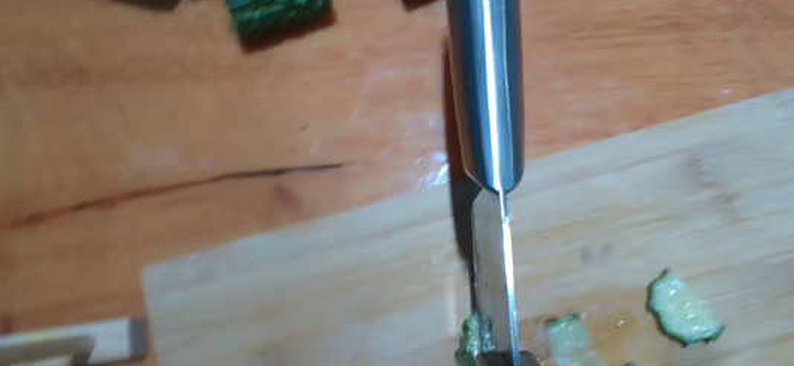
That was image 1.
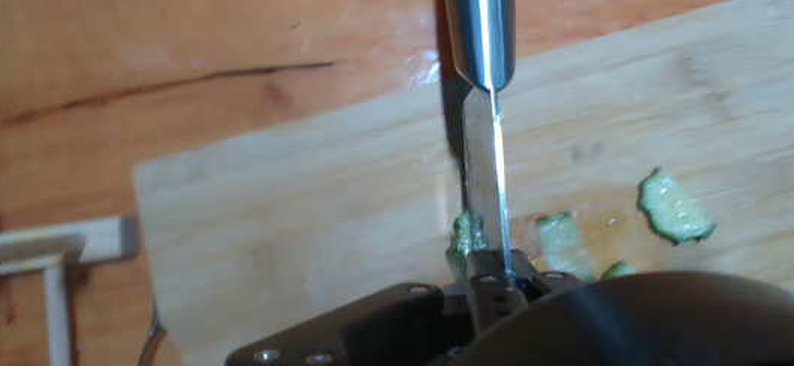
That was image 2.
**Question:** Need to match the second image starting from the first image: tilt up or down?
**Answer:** down

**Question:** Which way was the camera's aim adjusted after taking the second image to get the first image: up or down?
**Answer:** up

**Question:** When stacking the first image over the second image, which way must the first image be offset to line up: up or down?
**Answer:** up

